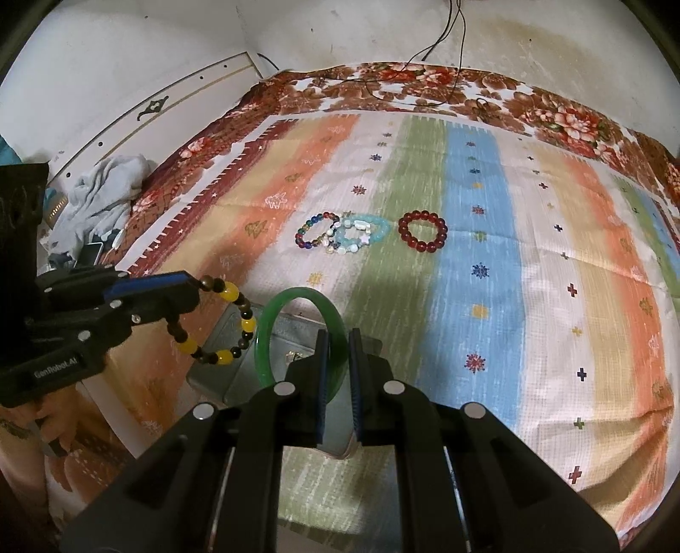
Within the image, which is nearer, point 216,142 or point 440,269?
point 440,269

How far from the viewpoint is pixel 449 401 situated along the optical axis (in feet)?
0.673

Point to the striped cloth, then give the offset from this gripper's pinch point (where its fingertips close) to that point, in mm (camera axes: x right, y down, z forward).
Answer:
(489, 277), offset (179, -34, 150)

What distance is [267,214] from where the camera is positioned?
1.324 ft

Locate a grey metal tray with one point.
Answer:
(221, 329)

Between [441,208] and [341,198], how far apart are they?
156 millimetres

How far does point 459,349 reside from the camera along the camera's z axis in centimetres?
23.4

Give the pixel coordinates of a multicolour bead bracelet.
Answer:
(317, 232)

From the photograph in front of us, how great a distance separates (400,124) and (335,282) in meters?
0.466

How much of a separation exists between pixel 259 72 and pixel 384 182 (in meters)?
1.082

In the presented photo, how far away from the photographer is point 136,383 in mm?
241

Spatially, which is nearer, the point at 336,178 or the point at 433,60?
the point at 336,178

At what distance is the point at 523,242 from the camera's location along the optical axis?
0.980 ft

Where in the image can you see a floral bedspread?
[553, 115]

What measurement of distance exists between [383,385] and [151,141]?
0.996 metres

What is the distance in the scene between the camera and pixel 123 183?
0.463 metres

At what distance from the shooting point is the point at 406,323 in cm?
26.4

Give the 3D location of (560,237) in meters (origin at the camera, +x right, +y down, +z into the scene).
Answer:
(0.339, -0.059, 0.291)

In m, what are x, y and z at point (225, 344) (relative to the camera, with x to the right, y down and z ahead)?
(-0.101, 0.061, 0.209)

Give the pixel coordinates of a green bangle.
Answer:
(298, 336)

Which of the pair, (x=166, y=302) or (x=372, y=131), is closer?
(x=166, y=302)

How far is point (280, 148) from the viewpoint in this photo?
0.550 metres
